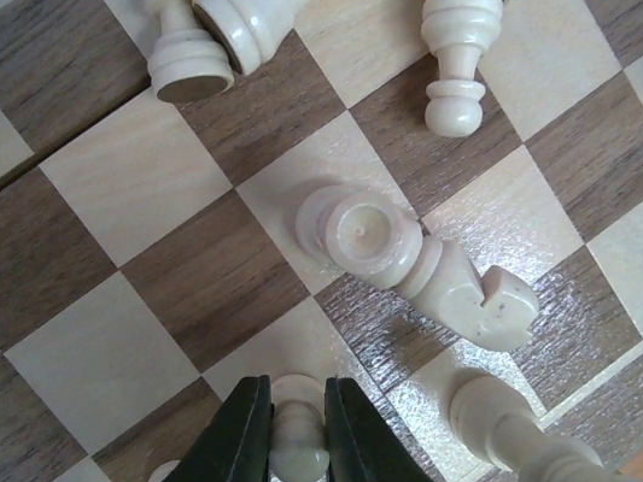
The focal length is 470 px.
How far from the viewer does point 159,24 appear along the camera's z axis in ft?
0.317

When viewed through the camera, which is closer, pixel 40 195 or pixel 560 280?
pixel 40 195

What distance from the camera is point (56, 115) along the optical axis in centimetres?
9.5

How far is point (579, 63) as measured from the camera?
0.113 metres

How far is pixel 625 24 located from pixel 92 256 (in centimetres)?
13.4

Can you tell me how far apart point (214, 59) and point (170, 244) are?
0.130ft

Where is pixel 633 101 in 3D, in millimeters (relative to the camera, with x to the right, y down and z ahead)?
(75, -34, 116)

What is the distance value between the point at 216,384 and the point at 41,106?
0.232ft

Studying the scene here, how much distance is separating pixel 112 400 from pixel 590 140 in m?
0.126

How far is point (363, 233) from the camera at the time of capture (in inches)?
3.06

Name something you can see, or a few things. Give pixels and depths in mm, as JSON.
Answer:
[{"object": "knight", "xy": [445, 282], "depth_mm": 93}, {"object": "upright cream pawn", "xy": [300, 457], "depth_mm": 83}, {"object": "board", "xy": [193, 294], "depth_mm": 103}]

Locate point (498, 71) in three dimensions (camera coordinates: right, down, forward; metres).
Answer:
(0.041, -0.039, 0.110)

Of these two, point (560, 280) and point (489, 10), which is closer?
point (489, 10)

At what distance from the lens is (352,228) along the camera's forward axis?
0.077 metres

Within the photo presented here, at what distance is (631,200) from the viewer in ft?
0.390

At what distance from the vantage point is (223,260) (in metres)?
0.103

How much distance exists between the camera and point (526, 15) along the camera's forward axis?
0.110 metres
